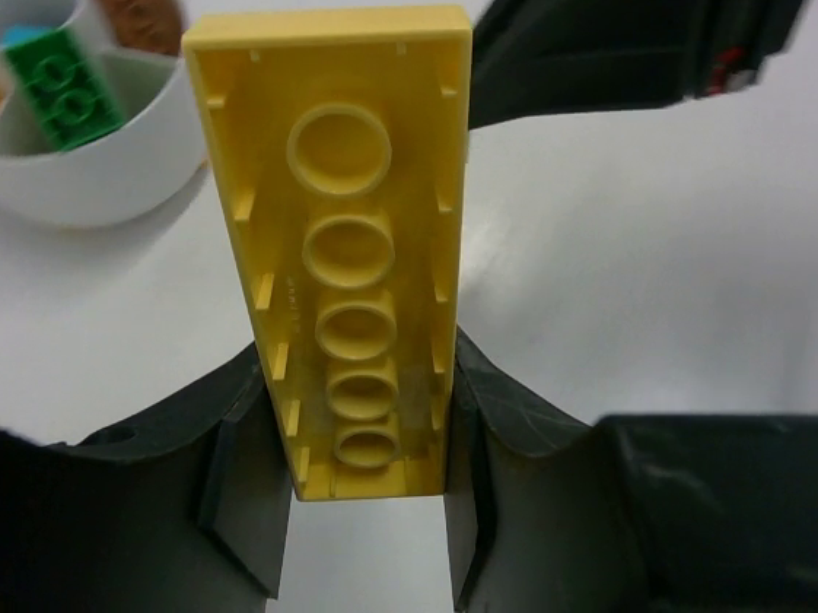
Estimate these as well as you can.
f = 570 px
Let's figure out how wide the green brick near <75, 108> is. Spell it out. three centimetres
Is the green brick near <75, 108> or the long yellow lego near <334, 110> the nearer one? the long yellow lego
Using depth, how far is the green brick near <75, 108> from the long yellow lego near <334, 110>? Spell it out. twenty-four centimetres
